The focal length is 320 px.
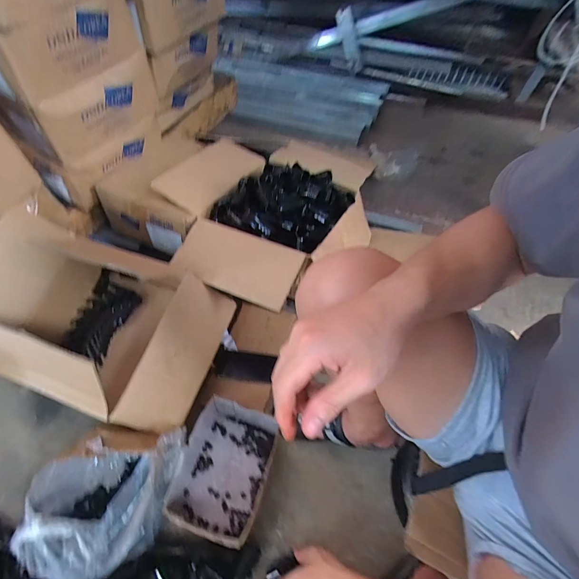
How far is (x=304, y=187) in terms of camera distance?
0.786 m

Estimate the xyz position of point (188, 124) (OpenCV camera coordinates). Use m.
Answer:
(-0.394, -0.626, 1.232)

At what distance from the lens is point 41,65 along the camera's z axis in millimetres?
583

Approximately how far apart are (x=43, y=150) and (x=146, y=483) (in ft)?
2.486

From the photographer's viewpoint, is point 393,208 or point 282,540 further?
point 393,208

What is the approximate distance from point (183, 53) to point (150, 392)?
929mm

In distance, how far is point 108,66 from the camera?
0.706 meters

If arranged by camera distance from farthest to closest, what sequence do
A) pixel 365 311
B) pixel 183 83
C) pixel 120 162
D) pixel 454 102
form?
pixel 454 102
pixel 183 83
pixel 120 162
pixel 365 311

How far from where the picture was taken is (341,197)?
813mm

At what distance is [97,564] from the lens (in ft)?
1.405

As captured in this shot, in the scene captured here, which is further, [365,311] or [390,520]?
[390,520]

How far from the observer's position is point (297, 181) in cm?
78.6

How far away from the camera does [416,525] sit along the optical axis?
0.505m

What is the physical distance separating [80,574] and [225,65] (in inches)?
79.63

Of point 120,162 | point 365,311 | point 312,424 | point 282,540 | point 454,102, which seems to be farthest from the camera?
point 454,102

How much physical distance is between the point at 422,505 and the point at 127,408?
51.6 cm

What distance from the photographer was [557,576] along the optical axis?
0.341 metres

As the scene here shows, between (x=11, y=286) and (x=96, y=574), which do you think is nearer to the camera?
(x=96, y=574)

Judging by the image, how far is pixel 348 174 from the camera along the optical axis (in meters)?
1.154

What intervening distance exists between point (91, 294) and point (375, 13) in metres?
1.733

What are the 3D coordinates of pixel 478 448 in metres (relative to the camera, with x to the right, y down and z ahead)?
(0.241, 0.208, 0.438)

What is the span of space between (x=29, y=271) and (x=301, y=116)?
4.315 feet

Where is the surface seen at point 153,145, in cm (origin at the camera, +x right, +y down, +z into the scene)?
(-40.3, -42.0, 93.0)
